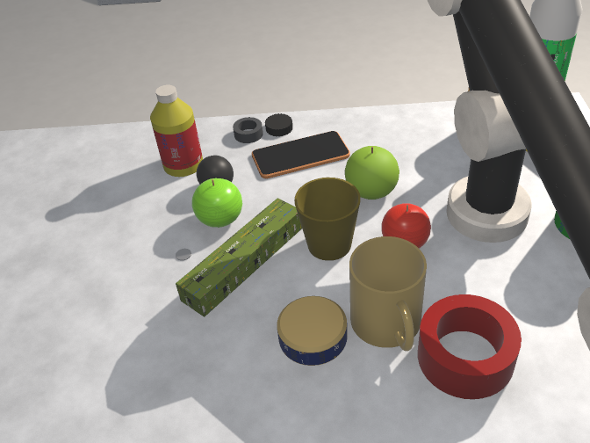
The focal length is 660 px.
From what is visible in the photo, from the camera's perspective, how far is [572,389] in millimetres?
741

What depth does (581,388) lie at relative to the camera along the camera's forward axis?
74.2 cm

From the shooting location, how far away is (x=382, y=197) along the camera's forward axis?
97.5 centimetres

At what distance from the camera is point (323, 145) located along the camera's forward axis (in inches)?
42.81

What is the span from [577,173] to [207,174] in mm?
537

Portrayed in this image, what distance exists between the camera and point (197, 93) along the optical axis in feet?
9.312

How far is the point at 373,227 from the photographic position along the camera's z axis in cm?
95.3

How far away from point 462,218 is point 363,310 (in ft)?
0.763

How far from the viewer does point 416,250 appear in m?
0.777

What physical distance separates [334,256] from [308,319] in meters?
0.134

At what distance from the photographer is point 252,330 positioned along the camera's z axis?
2.740 ft

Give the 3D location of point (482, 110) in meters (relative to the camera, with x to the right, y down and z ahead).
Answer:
(0.226, -0.134, 0.786)

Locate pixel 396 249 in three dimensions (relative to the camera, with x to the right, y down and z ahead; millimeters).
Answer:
(124, 34, 802)

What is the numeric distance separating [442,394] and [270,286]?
267mm

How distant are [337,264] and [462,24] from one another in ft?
1.153

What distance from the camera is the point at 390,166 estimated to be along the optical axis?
951mm

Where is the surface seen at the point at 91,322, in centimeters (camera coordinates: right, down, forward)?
(-26.2, 13.0, 86.5)

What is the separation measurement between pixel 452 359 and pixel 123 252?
0.489 meters
